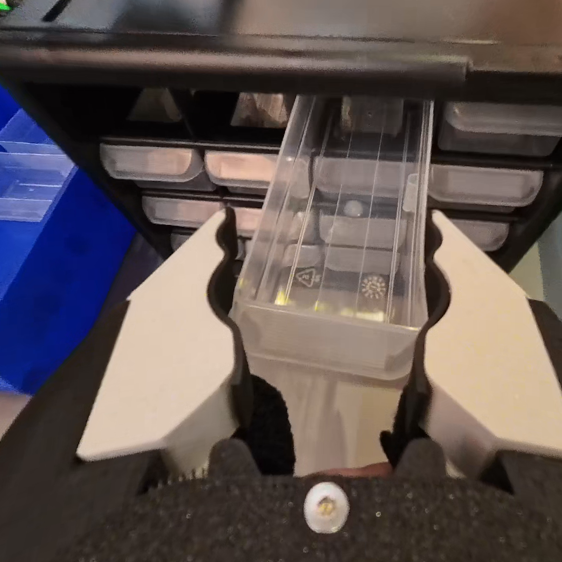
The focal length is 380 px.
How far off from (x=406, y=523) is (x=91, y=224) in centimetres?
32.1

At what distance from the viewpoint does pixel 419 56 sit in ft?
0.400

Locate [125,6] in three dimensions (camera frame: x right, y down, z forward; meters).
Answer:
(-0.064, -0.117, 0.161)

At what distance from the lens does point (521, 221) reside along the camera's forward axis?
7.58 inches

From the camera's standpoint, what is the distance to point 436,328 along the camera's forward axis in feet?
0.257

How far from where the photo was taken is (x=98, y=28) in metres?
0.156

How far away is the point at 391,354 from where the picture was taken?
0.115 meters

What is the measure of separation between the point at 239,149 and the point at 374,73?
88mm

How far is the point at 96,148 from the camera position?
0.217 m

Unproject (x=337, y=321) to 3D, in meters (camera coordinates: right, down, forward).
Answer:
(0.020, 0.013, 0.122)

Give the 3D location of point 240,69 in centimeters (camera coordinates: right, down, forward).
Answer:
(-1.5, -8.2, 14.1)

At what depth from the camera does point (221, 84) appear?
0.486 feet

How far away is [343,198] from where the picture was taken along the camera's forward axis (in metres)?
0.156

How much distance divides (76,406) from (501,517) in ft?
0.229

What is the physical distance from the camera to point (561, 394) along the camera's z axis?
6.3 cm
